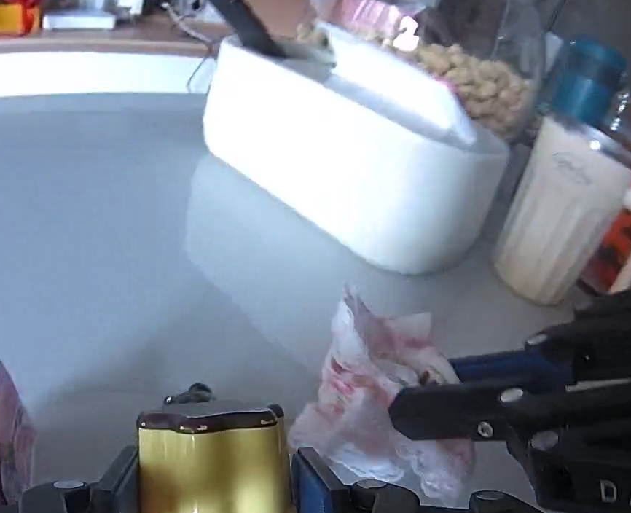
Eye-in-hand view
Question: checking depth order, pixel column 47, row 352 or pixel column 184, row 64 nearer the camera?
Answer: Pixel column 47, row 352

Question: How far back from the lens is pixel column 614, row 186? Roughly is fine.
Answer: 36 centimeters

Question: What's the z-distance of pixel column 295, row 0 from the camera? Roughly is fine.
Answer: 179 centimeters

Question: What depth does the camera see pixel column 106, row 41 at? Roughly is fine.
Answer: 131 centimeters

Question: how far away is pixel column 541, row 323 from the camera in this shot
Roughly is fine.
Answer: 40 centimeters

Question: How far off is pixel column 106, row 41 from pixel column 184, row 64? Roughly is fine.
Answer: 24 centimeters

Question: What's the distance from my viewpoint to pixel column 88, row 355? Roughly is fine.
Answer: 23 centimeters

Question: For the log: distance between pixel column 295, row 0 and pixel column 47, row 352? Roughly is fine.
Answer: 183 centimeters

